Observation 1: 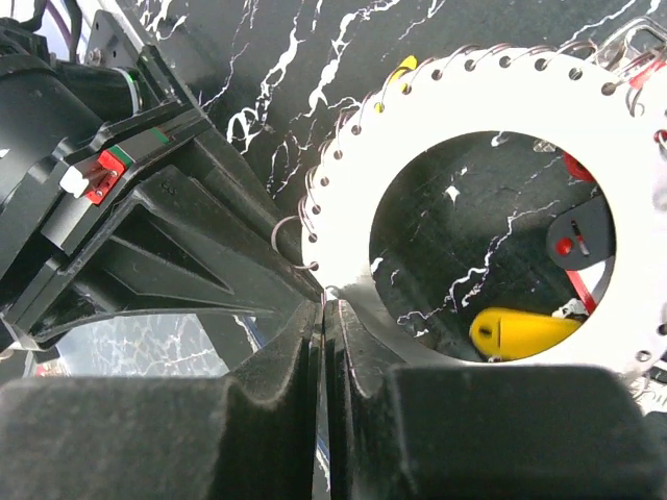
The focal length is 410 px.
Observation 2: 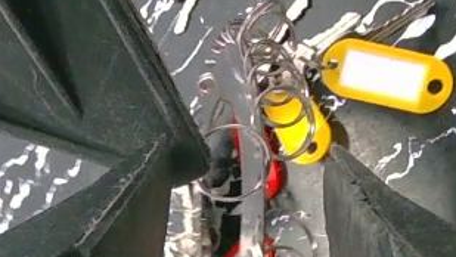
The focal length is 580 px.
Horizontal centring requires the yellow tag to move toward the left.
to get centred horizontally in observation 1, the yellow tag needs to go left.
